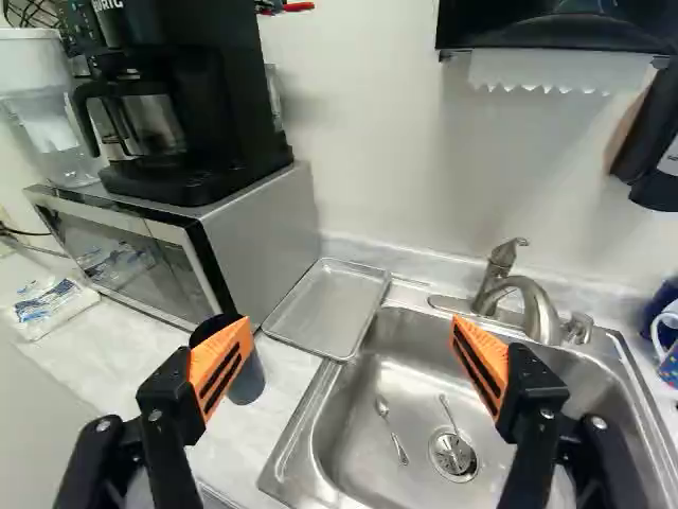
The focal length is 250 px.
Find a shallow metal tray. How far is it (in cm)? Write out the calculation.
Position in the image: (323, 317)
Edge pixels: (294, 287), (369, 323)
Size in pixels = sqrt((369 - 294)^2 + (323 - 287)^2) = 83 px
Real size ≈ 23.0 cm
Distance from the camera = focal length * real size / size in pixels = 250 * 23.0 / 83 = 69.3 cm
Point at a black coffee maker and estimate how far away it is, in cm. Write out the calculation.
Position in the image: (177, 84)
Edge pixels: (77, 117), (265, 69)
Size in pixels = sqrt((265 - 77)^2 + (117 - 69)^2) = 194 px
Real size ≈ 32.0 cm
Distance from the camera = focal length * real size / size in pixels = 250 * 32.0 / 194 = 41.2 cm
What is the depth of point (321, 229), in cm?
81.5
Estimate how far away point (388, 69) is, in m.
0.523
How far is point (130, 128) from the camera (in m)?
0.454
